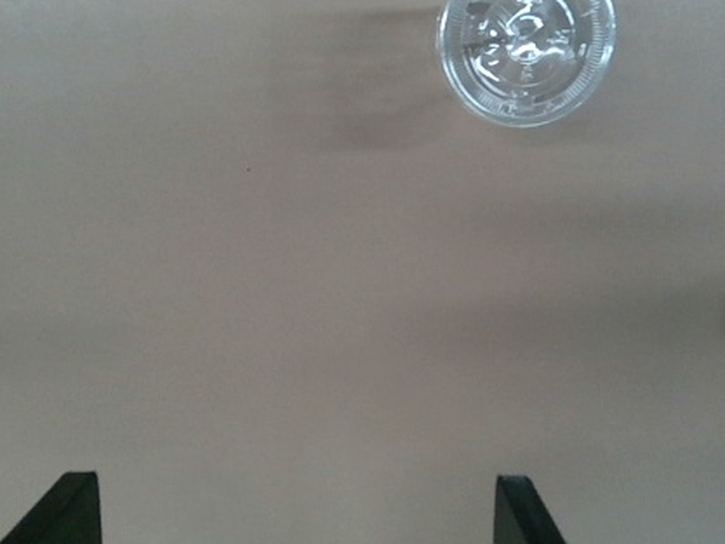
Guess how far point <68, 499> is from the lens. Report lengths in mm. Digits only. 135
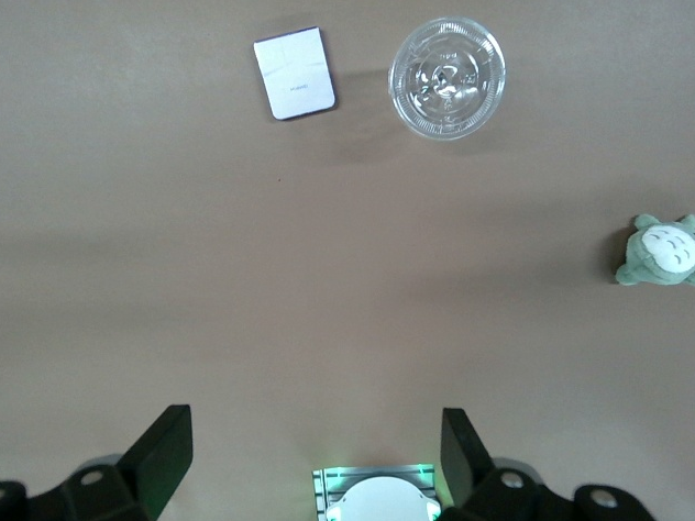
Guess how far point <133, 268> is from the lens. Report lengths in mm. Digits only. 571
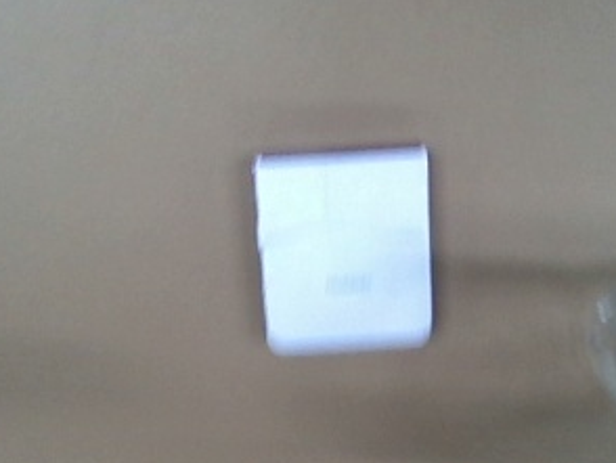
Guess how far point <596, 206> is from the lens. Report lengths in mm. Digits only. 365
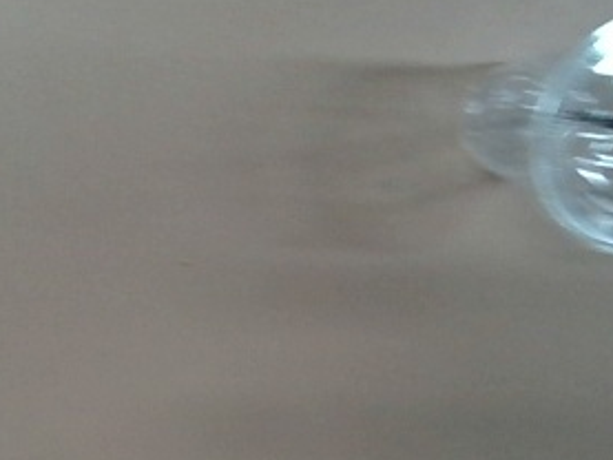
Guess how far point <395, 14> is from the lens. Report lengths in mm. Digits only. 489
